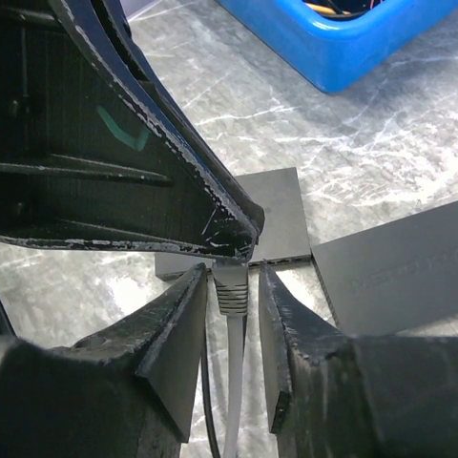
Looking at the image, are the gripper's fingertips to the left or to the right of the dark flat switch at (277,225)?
left

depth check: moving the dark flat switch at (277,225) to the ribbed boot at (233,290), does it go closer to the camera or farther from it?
closer

